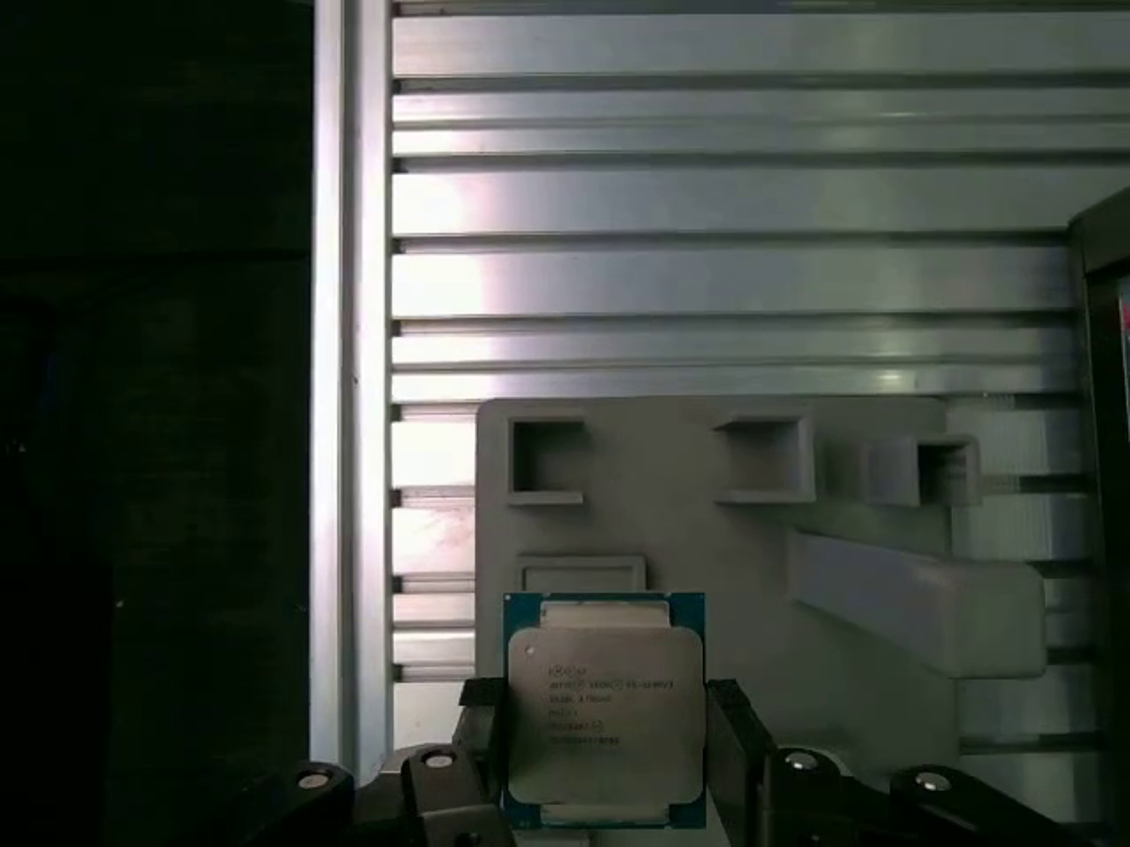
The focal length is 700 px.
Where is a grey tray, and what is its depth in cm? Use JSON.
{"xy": [742, 532], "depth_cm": 31.7}
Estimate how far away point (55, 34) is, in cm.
121.0
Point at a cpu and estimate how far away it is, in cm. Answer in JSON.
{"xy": [604, 697], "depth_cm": 15.0}
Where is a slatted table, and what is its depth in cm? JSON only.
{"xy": [707, 265], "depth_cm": 33.4}
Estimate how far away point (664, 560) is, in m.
0.316
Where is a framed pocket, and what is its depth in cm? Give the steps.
Location: (581, 572)
Opposite edges: (519, 574), (645, 574)
Size in the image = 645 - 519 = 126 px
Physical size ~ 5.4 cm
Distance from the camera = focal length * physical size / size in the image = 700 * 5.4 / 126 = 30.0 cm
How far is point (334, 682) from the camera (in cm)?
31.7
